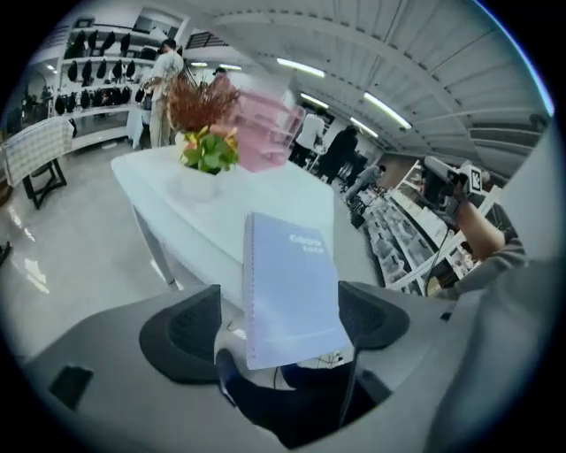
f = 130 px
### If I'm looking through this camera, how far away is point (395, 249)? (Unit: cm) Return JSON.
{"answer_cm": 163}

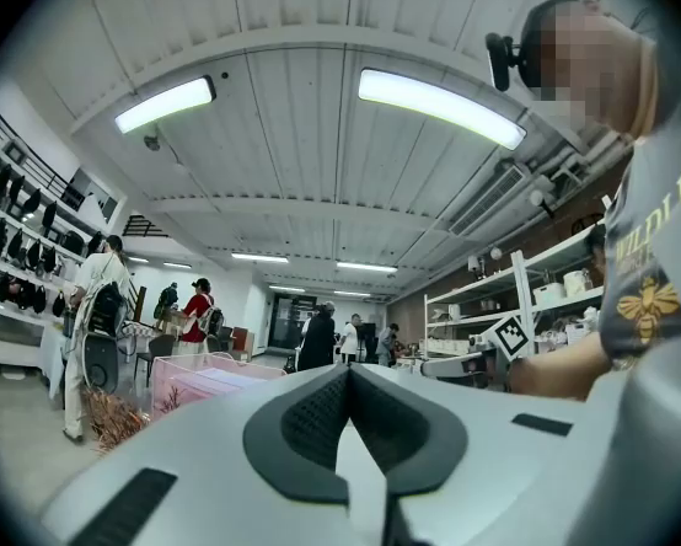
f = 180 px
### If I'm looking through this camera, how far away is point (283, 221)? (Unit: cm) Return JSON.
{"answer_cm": 299}

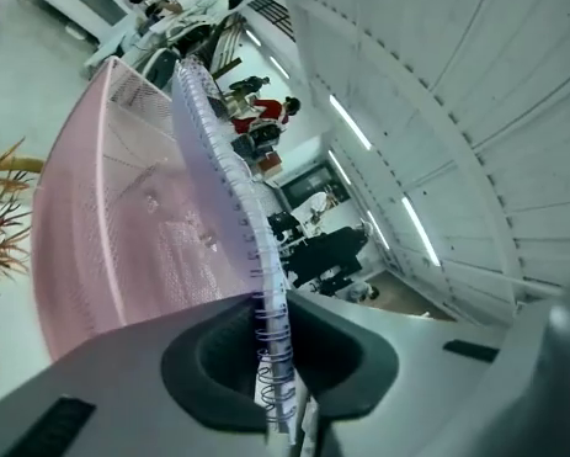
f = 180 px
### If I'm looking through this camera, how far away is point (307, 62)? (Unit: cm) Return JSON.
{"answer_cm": 310}

